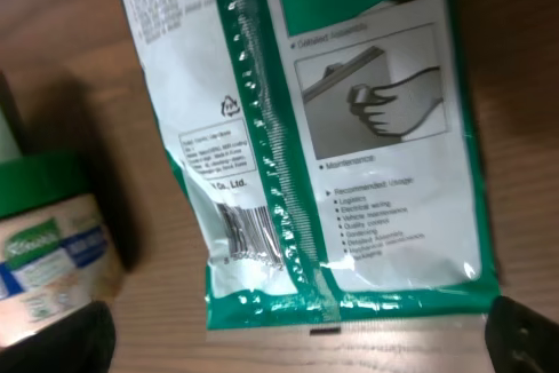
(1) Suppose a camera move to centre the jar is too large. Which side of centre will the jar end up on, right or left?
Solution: right
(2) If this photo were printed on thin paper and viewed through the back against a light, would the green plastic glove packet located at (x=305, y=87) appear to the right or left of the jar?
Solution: left
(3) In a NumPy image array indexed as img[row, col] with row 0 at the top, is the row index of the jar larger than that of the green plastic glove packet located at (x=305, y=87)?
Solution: yes
